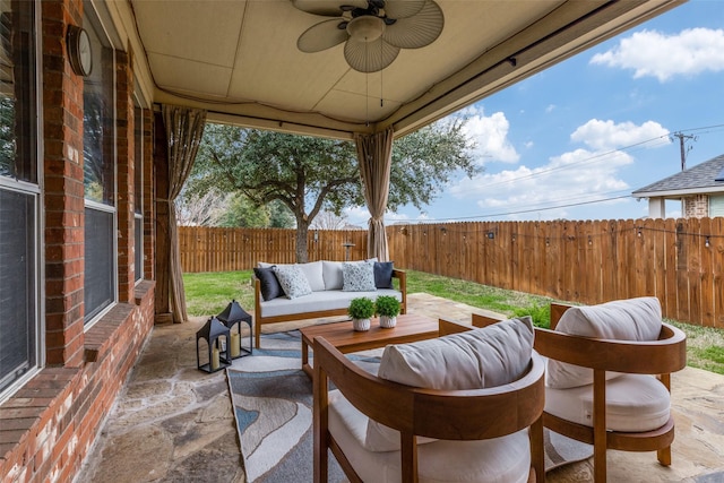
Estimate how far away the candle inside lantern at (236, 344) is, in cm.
294.9
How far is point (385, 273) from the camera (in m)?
4.262
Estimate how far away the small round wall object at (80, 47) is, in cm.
145.7
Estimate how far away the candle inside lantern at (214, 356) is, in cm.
268.8
